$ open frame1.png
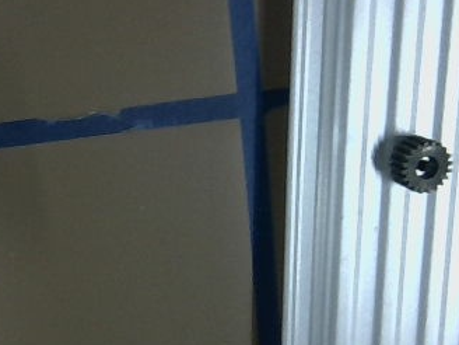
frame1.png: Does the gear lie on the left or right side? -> right
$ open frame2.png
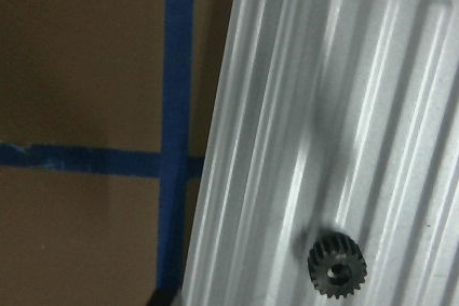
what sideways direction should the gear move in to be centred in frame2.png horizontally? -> left
